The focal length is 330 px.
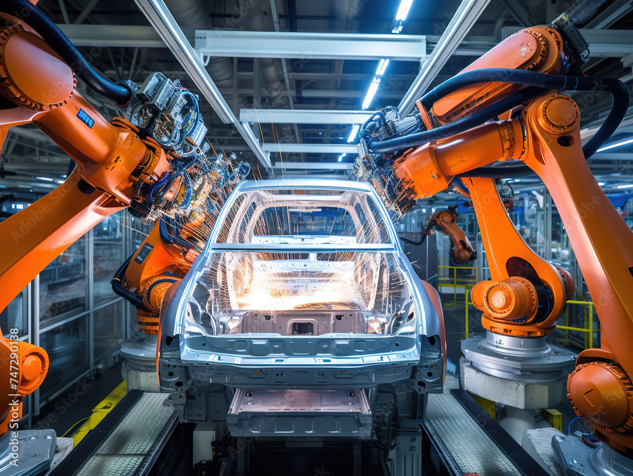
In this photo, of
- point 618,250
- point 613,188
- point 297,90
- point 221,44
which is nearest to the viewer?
point 618,250

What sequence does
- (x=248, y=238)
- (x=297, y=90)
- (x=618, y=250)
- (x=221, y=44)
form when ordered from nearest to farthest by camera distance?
(x=618, y=250) < (x=221, y=44) < (x=248, y=238) < (x=297, y=90)

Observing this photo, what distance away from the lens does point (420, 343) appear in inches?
73.7

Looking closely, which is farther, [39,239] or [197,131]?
[197,131]

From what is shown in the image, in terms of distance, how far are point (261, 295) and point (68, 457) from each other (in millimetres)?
1998

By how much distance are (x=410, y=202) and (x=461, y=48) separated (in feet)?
4.90

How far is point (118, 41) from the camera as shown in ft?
9.25

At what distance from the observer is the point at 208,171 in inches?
148

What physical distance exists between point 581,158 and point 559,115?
32cm

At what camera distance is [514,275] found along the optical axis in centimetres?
317

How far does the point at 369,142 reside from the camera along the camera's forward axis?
326cm

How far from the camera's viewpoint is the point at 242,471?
2.53 metres

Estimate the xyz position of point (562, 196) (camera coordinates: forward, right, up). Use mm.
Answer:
(2207, 1639, 274)

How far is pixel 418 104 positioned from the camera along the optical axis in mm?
2818

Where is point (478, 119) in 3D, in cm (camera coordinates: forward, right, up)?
(240, 117, 86)

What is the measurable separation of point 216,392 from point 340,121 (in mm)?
3501

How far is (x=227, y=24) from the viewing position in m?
4.37

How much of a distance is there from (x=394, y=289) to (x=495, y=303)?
3.07 ft

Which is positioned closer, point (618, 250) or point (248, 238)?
point (618, 250)

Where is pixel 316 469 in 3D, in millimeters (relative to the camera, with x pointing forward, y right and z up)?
(2607, 2, -1829)

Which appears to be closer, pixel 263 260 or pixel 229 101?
pixel 263 260

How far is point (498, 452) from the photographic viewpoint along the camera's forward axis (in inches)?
97.6

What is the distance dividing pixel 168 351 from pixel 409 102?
3280 millimetres
